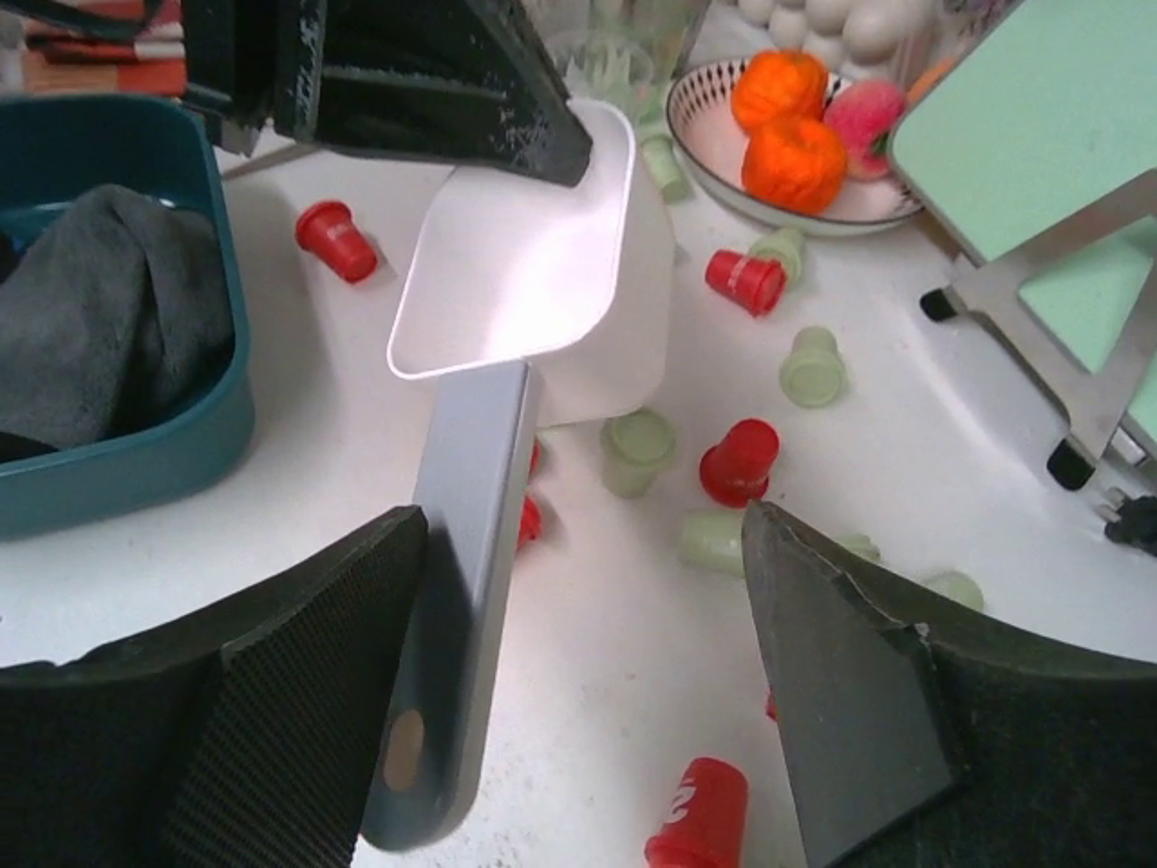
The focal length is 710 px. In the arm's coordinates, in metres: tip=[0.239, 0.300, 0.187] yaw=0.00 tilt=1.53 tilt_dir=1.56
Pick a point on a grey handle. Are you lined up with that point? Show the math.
Grey handle: at (476, 460)
Where the gripper would land if lowered vertically: (513, 742)
Gap right in the picture ~ -0.018 m
Gap up in the picture ~ 0.013 m
Picture right, in the arm's axes = (cos(yaw), sin(yaw)) = (cos(0.00), sin(0.00)) = (1.000, 0.000)
Picture up, in the arm's axes = (-sin(yaw), cos(yaw)) = (0.000, 1.000)
Move = gap right * picture right + gap up * picture up = -0.018 * (1.000, 0.000) + 0.013 * (0.000, 1.000) = (-0.018, 0.013) m
Target = tip + move = (0.239, 0.300) + (-0.018, 0.013) = (0.221, 0.313) m
Distance to move = sqrt((-0.018)**2 + 0.013**2) = 0.022 m
Lined up (within 0.02 m)? 0.022 >= 0.02, so no
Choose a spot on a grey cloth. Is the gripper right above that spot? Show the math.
Grey cloth: at (114, 306)
Where the gripper would land if lowered vertically: (513, 742)
Gap right in the picture ~ -0.189 m
Gap up in the picture ~ 0.158 m
Picture right, in the arm's axes = (cos(yaw), sin(yaw)) = (cos(0.00), sin(0.00)) = (1.000, 0.000)
Picture up, in the arm's axes = (-sin(yaw), cos(yaw)) = (0.000, 1.000)
Move = gap right * picture right + gap up * picture up = -0.189 * (1.000, 0.000) + 0.158 * (0.000, 1.000) = (-0.189, 0.158) m
Target = tip + move = (0.239, 0.300) + (-0.189, 0.158) = (0.050, 0.458) m
Distance to move = sqrt((-0.189)**2 + 0.158**2) = 0.246 m
Lined up (within 0.02 m)? 0.246 >= 0.02, so no
